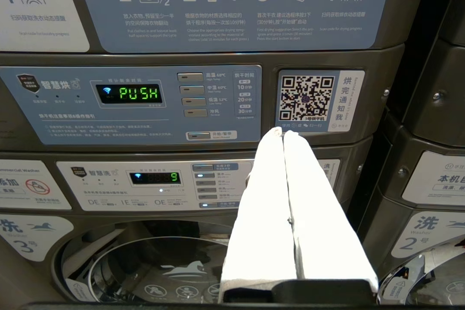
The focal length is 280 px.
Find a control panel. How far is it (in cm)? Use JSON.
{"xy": [127, 103], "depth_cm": 32.8}
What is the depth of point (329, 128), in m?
0.375
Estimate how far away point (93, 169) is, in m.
0.401
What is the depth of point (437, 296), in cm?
72.0
